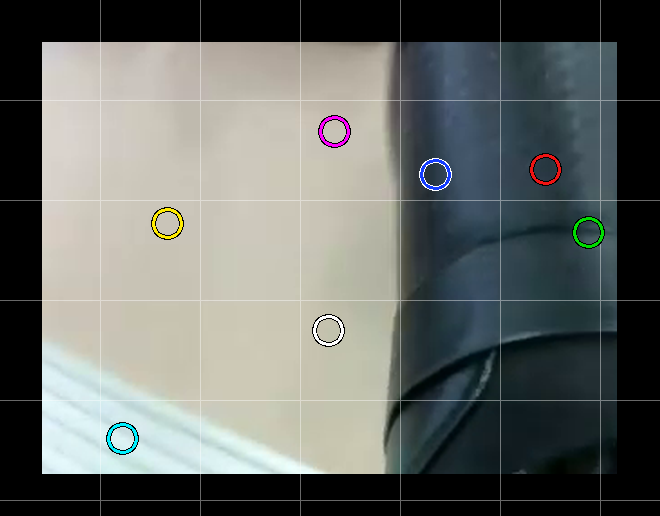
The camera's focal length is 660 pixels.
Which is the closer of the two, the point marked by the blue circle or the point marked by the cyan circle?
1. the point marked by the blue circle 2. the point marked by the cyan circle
1

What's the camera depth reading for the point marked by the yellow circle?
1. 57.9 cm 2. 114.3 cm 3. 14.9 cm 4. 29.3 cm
1

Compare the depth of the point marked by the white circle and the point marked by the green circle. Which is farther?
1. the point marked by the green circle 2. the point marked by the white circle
2

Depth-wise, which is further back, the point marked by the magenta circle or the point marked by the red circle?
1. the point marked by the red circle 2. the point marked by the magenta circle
2

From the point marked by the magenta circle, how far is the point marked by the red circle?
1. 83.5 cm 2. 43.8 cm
2

